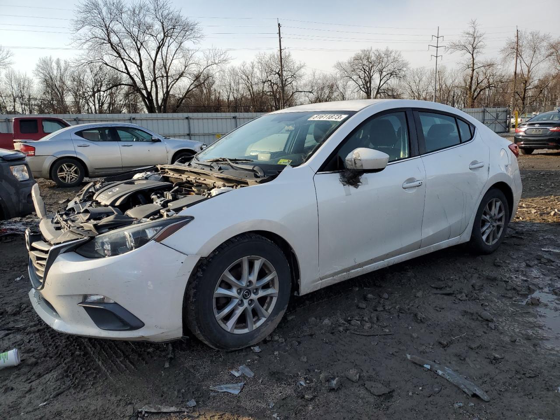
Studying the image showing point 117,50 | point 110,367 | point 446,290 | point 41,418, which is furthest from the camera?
point 117,50

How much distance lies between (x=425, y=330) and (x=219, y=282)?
1.57 meters

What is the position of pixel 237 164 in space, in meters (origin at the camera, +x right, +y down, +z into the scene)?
(-0.35, -0.38, 3.49)

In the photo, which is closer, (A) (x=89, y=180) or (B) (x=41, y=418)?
(B) (x=41, y=418)

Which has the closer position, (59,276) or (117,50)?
(59,276)

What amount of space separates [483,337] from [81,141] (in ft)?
33.3

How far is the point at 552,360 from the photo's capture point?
2.69m

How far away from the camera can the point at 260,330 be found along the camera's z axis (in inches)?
112

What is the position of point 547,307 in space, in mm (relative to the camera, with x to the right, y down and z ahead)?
(2184, 798, 3434)

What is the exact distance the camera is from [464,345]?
2887mm

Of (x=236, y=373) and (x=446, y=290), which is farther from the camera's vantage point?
(x=446, y=290)

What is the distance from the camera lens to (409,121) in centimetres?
385

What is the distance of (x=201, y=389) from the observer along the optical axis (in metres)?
2.46

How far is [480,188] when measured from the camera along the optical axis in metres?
4.23

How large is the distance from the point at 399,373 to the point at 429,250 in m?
1.62

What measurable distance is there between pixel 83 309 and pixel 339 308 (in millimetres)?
1913

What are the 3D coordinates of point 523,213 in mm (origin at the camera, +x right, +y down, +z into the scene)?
(3735, 50, 6465)

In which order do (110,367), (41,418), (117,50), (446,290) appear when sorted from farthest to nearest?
(117,50)
(446,290)
(110,367)
(41,418)

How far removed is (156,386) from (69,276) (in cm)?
82

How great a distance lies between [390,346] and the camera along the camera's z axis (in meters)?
2.88

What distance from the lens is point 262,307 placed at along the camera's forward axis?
2.89 meters

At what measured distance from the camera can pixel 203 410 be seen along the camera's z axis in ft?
7.52

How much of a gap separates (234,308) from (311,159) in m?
1.23
